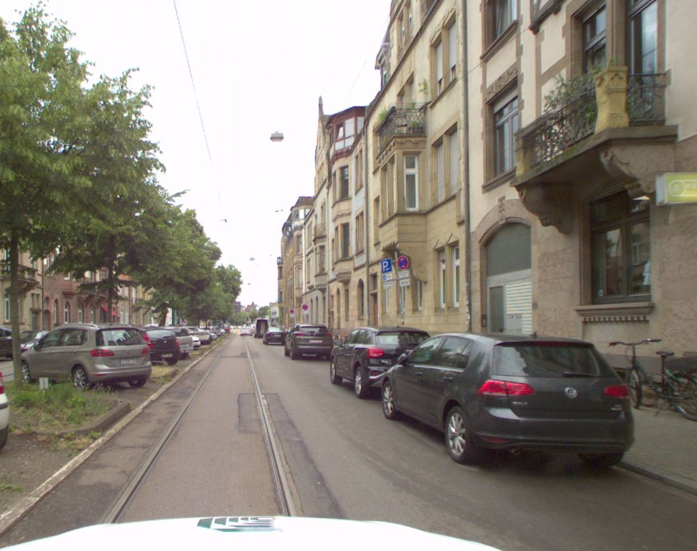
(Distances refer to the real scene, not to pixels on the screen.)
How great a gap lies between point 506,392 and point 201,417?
15.0 ft

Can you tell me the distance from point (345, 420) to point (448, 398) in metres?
2.20

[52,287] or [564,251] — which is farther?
[52,287]

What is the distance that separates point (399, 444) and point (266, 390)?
5310 millimetres

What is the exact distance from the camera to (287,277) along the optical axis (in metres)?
70.7

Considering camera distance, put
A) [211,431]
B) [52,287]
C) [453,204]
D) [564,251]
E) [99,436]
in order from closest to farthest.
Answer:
[99,436] < [211,431] < [564,251] < [453,204] < [52,287]

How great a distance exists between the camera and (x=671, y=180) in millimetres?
8098

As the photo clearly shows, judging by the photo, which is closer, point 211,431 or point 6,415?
point 6,415

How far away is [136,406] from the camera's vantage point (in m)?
8.41

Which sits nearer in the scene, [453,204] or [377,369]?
[377,369]

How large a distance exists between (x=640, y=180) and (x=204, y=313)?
44.8 meters

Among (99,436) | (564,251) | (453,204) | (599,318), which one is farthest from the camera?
(453,204)

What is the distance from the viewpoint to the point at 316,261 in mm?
42758

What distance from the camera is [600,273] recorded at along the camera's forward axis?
11.2m

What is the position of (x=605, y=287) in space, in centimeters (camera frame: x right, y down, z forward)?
(470, 30, 1123)

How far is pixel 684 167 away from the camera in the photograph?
8.97 meters

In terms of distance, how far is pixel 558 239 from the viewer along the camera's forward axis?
11.8 metres

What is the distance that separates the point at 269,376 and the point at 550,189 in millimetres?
8209

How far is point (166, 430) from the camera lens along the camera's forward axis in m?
6.84

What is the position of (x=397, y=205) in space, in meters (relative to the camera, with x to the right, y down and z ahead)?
(1.51, -2.44, 19.74)

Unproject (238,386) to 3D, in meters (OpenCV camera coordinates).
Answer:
(-2.70, 2.63, 11.86)

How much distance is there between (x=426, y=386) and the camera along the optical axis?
6911mm

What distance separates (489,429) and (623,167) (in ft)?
17.4
